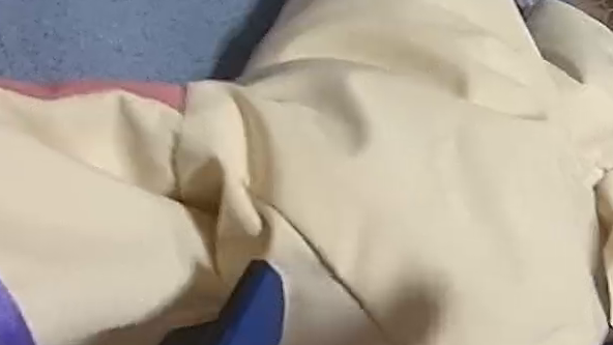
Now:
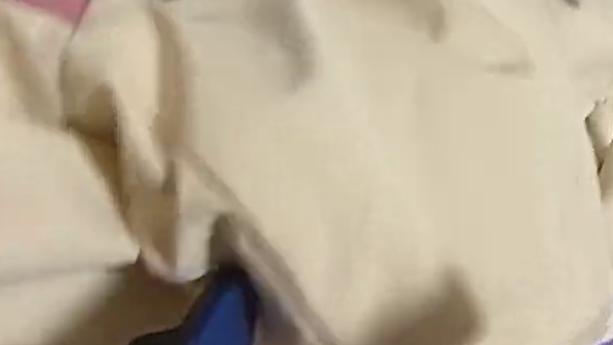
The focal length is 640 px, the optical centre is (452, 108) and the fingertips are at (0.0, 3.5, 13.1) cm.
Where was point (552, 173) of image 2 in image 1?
[568, 227]
